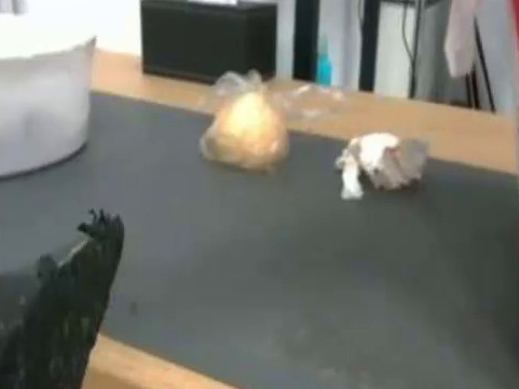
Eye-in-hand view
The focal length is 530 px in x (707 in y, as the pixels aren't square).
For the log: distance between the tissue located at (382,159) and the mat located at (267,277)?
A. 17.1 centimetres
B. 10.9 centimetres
A. 17.1 centimetres
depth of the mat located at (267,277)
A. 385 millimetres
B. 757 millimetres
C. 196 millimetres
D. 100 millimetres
A. 385 millimetres
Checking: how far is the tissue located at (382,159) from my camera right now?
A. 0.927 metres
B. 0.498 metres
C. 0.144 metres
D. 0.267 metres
B. 0.498 metres
